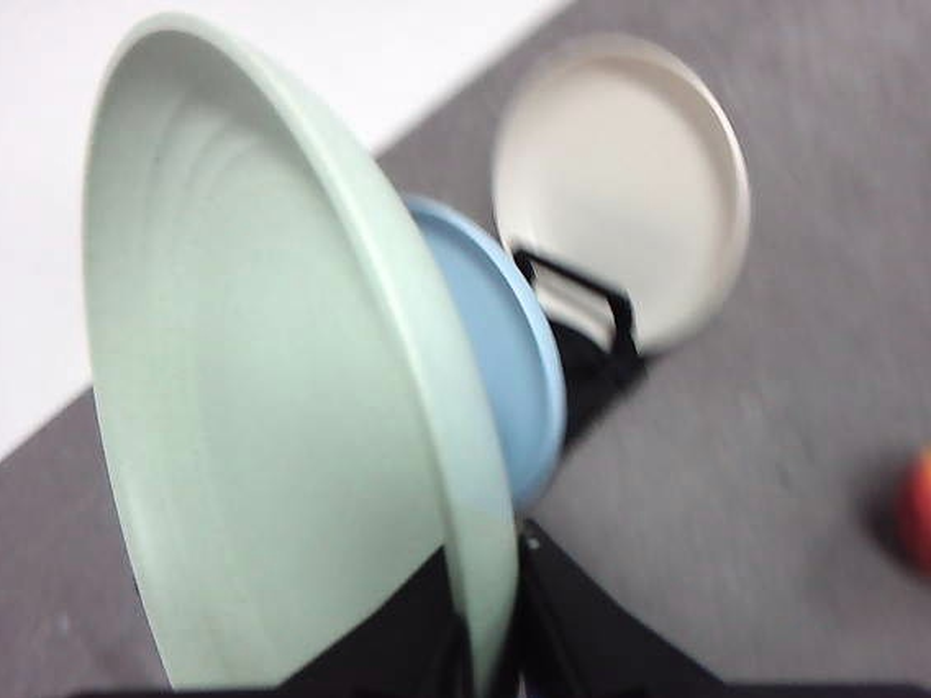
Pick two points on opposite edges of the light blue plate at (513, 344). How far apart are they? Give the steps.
Real span ≈ 14.9 cm
Edges: (459, 213), (552, 472)
Span in the image = √((552 − 459)² + (472 − 213)²) = 275 px
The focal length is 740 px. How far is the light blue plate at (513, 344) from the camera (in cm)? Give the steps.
Depth = focal length × real span ÷ span in the image = 740 × 14.9 ÷ 275 = 40.1 cm
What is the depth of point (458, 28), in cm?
77.3
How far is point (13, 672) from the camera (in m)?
0.525
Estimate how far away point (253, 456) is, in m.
0.195
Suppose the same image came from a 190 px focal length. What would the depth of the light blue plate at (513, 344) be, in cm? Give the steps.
Depth = focal length × real span ÷ span in the image = 190 × 14.9 ÷ 275 = 10.3 cm
